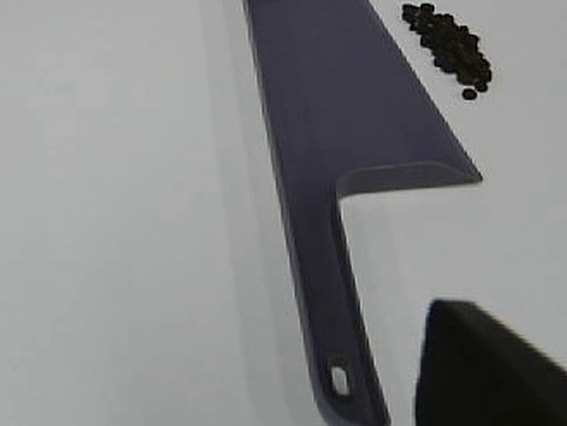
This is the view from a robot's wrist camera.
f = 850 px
Q: How far is it, along the gripper's heading, from the fingertips to the grey-purple dustpan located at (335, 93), in cm? Return JSON.
A: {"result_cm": 41.0}
Q: How far do I need to slide sideways to line up with the grey-purple dustpan, in cm? Return JSON. Use signs: + is right.
A: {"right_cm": 10.1}
